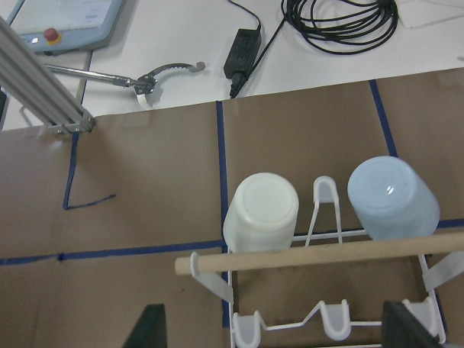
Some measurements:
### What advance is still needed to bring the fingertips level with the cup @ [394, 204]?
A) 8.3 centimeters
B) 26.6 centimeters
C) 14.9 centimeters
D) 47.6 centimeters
C) 14.9 centimeters

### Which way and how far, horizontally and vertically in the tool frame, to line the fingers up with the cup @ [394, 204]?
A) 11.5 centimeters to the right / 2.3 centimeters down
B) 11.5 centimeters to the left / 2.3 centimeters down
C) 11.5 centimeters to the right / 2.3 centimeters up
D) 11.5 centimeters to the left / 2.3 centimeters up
C) 11.5 centimeters to the right / 2.3 centimeters up

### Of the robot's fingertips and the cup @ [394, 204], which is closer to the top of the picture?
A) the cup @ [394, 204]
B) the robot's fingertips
A) the cup @ [394, 204]

